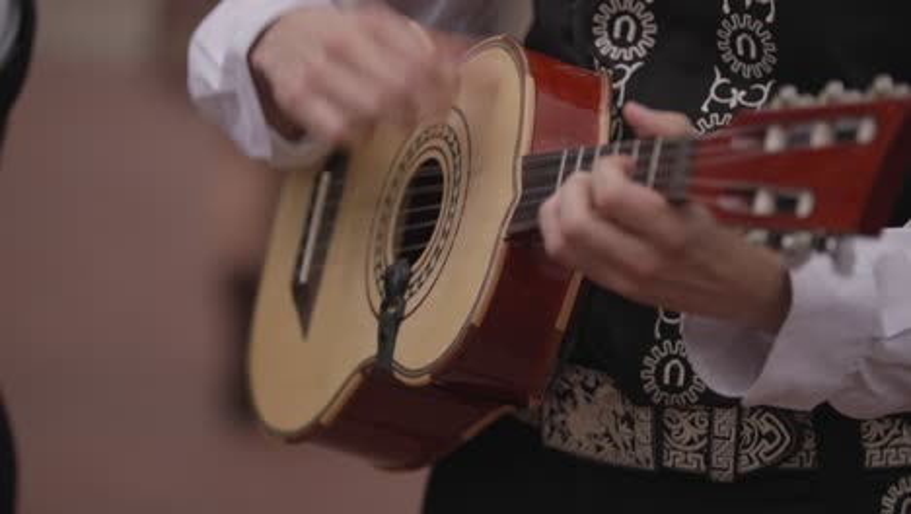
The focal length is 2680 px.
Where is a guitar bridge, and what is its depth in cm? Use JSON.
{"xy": [316, 238], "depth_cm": 178.0}
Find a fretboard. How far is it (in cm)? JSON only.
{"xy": [569, 162], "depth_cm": 143.0}
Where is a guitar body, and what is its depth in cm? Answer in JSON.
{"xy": [452, 271], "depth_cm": 152.4}
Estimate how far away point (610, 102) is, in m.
1.512
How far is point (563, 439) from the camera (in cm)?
155.7
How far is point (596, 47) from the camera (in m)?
1.549
